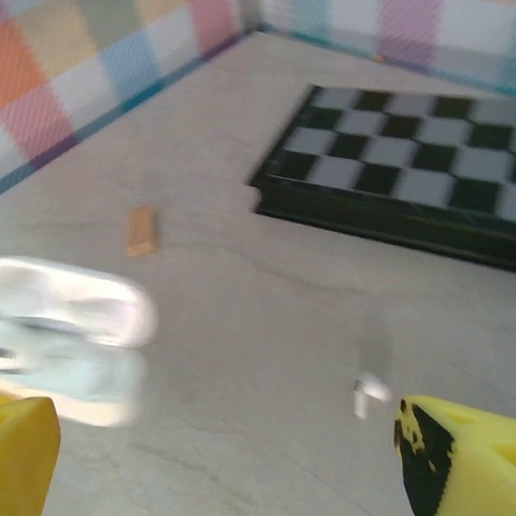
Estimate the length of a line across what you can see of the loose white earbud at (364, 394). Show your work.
Actual size ≈ 2.6 cm
Endpoints: (354, 402), (382, 382)
Apparent size = √((382 − 354)² + (402 − 382)²) = 34 px
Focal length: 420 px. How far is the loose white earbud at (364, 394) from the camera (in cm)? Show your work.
Distance = focal length × actual size / apparent size = 420 × 2.6 / 34 = 32.1 cm
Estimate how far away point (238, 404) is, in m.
0.326
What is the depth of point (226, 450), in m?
0.307
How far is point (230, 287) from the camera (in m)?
0.397
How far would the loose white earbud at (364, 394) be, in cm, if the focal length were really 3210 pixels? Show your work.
Distance = focal length × actual size / apparent size = 3210 × 2.6 / 34 = 245.5 cm
